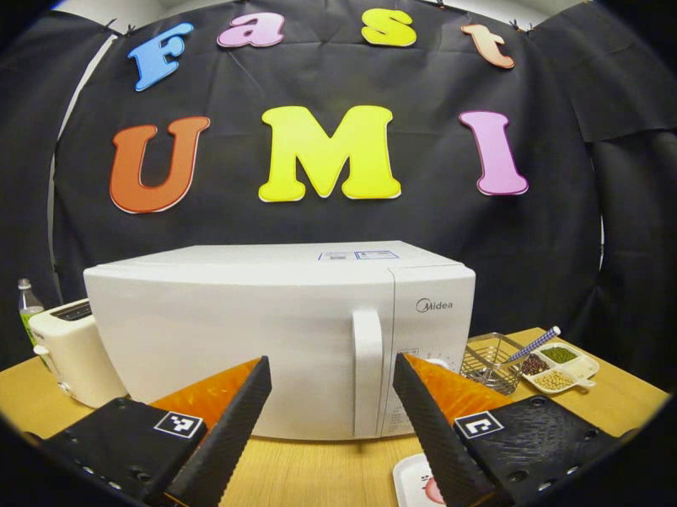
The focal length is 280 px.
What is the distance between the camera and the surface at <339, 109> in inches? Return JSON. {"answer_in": 24.8}
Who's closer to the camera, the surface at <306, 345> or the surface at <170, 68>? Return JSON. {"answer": "surface at <306, 345>"}
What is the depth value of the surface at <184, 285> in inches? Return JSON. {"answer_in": 8.5}
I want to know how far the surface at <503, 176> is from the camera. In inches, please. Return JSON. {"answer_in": 24.5}
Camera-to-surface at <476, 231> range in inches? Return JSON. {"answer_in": 25.1}
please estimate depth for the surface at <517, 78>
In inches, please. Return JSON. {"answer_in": 23.3}
